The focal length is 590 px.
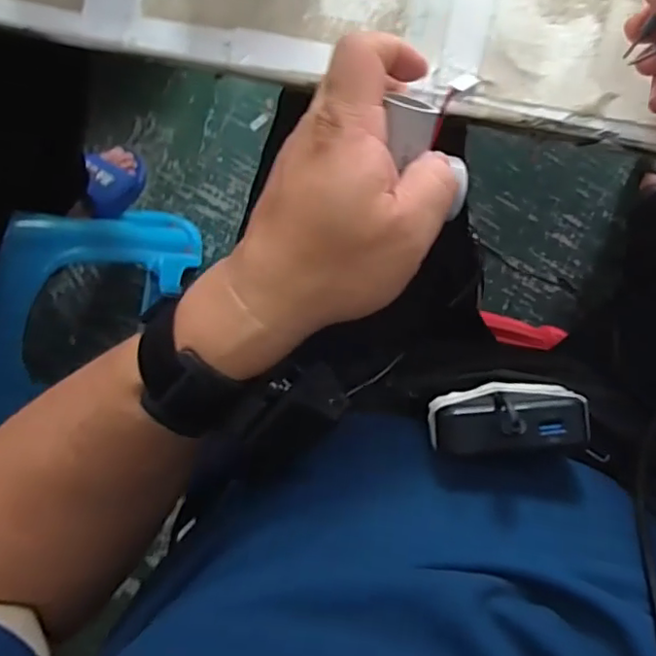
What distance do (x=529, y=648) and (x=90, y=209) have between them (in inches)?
37.54

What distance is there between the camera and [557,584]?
0.258 metres

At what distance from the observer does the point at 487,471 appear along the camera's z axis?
0.983 feet

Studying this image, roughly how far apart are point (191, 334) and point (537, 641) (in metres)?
0.185

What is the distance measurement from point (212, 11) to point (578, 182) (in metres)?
0.819

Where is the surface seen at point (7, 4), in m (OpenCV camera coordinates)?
(-0.199, -0.206, 0.372)

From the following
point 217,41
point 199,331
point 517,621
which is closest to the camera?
point 517,621

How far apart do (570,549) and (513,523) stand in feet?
0.087

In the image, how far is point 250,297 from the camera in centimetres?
26.8

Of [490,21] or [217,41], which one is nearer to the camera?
[490,21]

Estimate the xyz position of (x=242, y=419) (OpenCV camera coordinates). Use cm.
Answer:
(-3.7, 3.9, 29.9)

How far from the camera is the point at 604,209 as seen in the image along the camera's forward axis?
0.968 m

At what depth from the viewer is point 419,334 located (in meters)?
0.421

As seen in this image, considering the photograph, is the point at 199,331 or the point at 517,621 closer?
the point at 517,621

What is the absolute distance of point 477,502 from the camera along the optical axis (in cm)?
28.6

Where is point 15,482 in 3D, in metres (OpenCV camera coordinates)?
(-0.134, 0.062, 0.301)

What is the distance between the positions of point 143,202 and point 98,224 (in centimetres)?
22.2

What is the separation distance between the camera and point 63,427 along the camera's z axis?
29.7 centimetres

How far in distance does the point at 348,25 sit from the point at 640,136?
6.99 inches

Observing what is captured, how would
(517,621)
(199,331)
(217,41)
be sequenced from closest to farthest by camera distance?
(517,621), (199,331), (217,41)

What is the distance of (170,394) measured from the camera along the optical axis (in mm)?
278

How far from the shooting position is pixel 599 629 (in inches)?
9.61

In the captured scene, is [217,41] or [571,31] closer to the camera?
[571,31]
